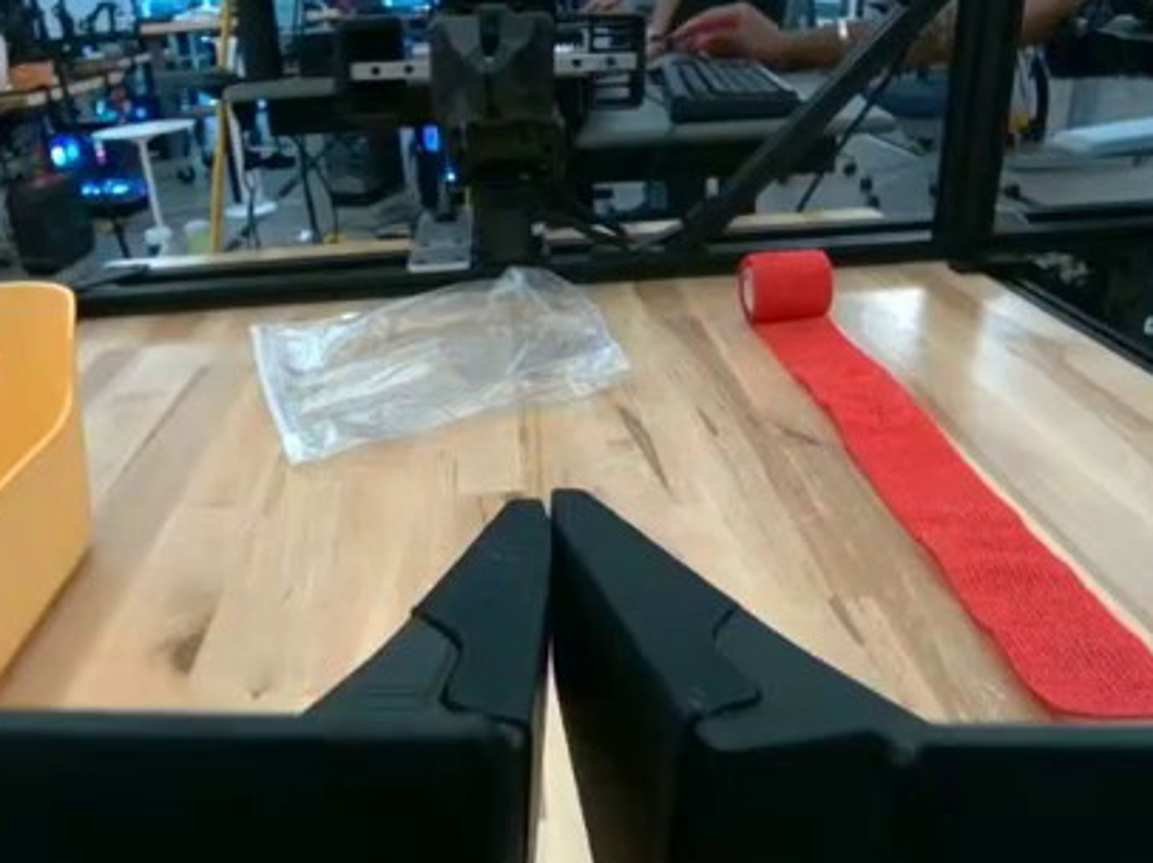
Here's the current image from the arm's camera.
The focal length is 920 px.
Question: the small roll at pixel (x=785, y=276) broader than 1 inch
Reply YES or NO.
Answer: YES.

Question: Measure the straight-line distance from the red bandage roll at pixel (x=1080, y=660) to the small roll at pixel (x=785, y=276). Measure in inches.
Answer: 14.2 inches.

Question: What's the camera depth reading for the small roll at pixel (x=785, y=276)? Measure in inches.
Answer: 25.2 inches.

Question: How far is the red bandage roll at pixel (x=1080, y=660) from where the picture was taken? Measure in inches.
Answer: 12.8 inches.

